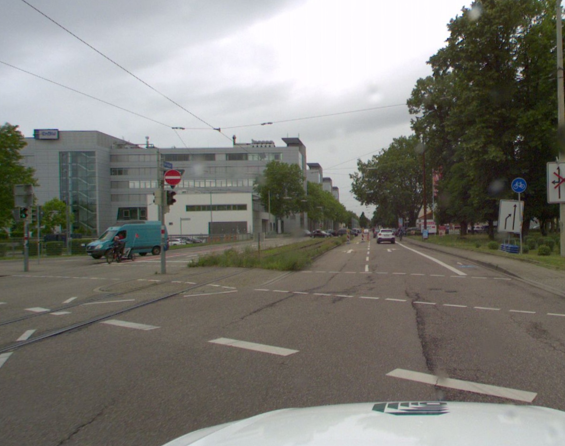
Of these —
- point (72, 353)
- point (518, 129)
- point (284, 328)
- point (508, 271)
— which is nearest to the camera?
point (72, 353)

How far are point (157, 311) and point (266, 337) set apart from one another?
3361 millimetres

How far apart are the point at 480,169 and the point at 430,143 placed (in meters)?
25.4

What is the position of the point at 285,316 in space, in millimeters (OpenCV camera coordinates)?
(125, 1556, 7917)

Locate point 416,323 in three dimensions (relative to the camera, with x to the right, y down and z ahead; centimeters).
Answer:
(203, 152, 663)

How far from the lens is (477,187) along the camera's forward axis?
35354 mm

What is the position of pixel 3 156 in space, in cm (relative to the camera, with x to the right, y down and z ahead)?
(-2748, -677, 5686)

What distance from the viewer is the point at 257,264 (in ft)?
64.7

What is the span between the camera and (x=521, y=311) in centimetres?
711

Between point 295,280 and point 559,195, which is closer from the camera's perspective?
point 295,280

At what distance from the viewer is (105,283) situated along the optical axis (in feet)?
49.2

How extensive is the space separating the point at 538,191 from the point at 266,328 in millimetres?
37579

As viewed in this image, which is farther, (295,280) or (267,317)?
(295,280)

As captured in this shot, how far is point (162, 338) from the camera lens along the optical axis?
6885 millimetres

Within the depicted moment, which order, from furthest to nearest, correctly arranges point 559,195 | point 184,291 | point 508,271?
point 559,195 → point 508,271 → point 184,291

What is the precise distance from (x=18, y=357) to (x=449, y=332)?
5381mm

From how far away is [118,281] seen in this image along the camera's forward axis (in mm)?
15483

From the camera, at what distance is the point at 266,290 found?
1141cm

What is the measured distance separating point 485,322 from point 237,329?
3.74 metres

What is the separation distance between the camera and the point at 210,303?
986 cm

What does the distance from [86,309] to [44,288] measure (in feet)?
16.7

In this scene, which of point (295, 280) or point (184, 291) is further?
point (295, 280)

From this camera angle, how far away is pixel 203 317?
832 centimetres
